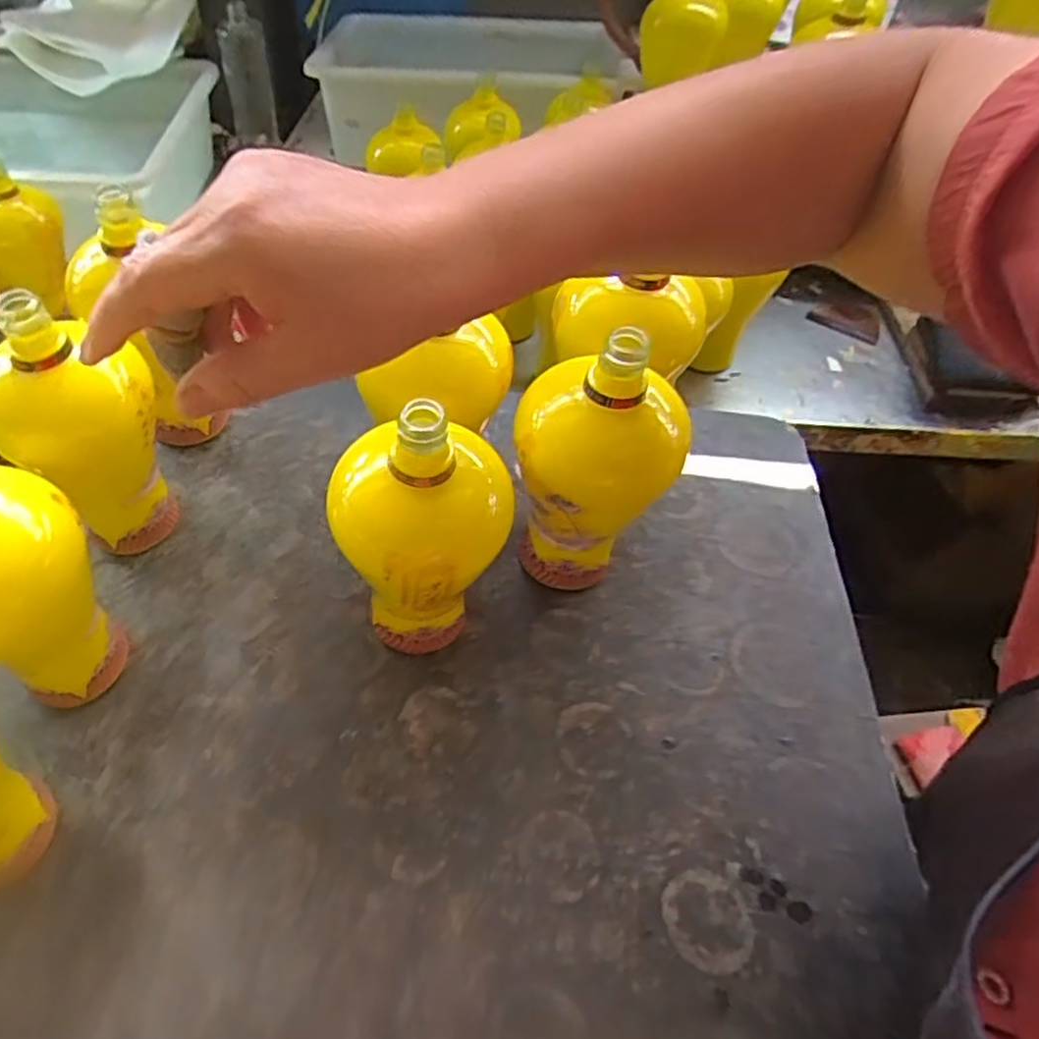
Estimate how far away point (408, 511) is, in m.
0.384
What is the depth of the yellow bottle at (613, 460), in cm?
46.4
